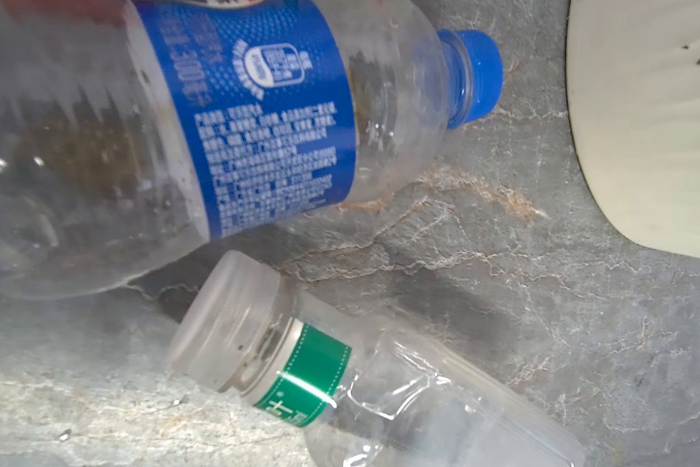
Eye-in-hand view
Input: Which would take more wrapping paper to cover completely, the blue label at x=250, y=63 or the green label at x=300, y=394?
Output: the blue label
Input: Which one, the small bottle at x=421, y=435 or the blue label at x=250, y=63, is not the rightmost of the two?
Output: the blue label
Input: Which way could the green label at x=300, y=394 slide in the image and risk hitting the small bottle at x=421, y=435, left or right?
Output: right
Input: When resizing the outline of the blue label at x=250, y=63 to match the green label at x=300, y=394, would a scale factor below 1 be an error?
Output: no
Input: If the picture were mirrored top-to-bottom, would the green label at x=300, y=394 then sit nearer the bottom edge than the blue label at x=250, y=63?
Output: no
